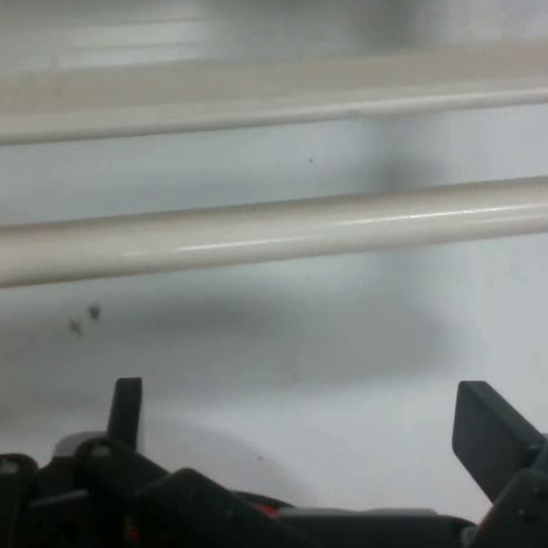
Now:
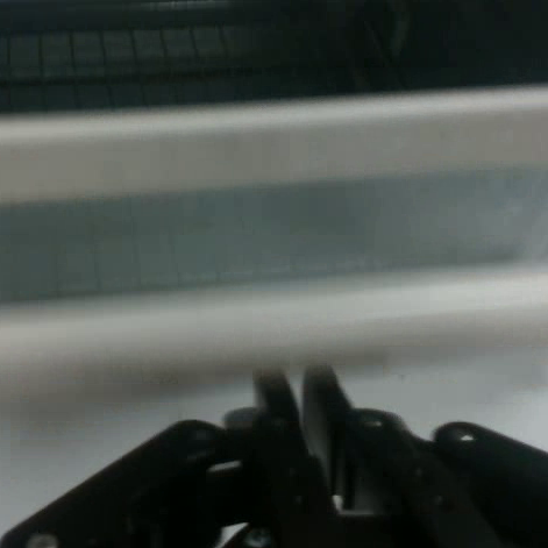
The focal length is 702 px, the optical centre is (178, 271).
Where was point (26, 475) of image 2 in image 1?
out of view
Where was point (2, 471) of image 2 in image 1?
out of view
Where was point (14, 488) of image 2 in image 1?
out of view
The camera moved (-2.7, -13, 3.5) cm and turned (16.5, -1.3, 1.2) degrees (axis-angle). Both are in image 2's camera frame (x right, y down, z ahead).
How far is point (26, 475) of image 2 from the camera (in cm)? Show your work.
In image 1: out of view, so can't triangulate
Depth by eye ≈ 39.7 cm
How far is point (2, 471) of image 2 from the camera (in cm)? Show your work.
In image 1: out of view, so can't triangulate
Depth by eye ≈ 39.7 cm
